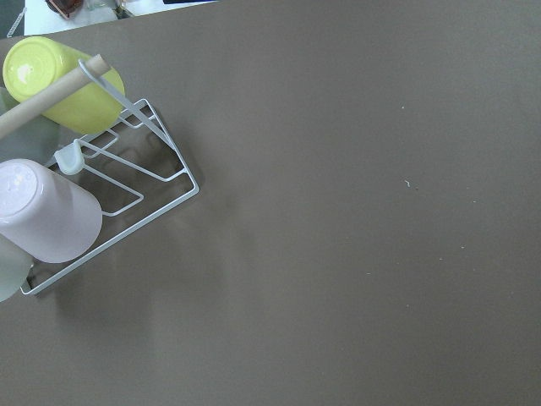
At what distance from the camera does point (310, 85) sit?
0.455 meters

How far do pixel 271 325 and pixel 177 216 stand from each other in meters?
0.159

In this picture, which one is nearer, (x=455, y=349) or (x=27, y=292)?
(x=455, y=349)

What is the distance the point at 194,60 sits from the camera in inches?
18.84

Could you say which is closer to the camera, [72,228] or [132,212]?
[72,228]

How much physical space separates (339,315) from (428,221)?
0.136 meters

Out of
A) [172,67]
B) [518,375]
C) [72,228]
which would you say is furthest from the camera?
[172,67]

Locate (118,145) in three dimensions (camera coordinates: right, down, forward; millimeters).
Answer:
(-181, -71, 468)

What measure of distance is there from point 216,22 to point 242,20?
1.25 inches

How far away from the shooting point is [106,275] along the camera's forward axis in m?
0.442

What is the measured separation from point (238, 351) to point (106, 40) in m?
0.411

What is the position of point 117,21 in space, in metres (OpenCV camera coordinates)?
(-0.195, -0.235, 0.502)

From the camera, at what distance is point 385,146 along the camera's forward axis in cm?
43.2

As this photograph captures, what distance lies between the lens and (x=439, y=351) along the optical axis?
387 millimetres

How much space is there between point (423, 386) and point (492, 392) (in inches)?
2.50

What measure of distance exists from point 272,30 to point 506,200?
0.325m

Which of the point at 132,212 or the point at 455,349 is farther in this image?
the point at 132,212

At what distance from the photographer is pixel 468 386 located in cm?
37.8

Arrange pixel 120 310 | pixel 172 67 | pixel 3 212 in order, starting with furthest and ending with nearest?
pixel 172 67, pixel 120 310, pixel 3 212

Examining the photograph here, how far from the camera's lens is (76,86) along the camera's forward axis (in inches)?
11.61

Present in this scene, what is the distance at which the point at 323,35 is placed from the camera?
46.5cm

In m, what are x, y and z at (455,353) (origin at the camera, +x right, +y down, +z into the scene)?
(0.181, 0.146, 0.385)

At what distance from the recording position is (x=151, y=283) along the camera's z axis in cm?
43.4
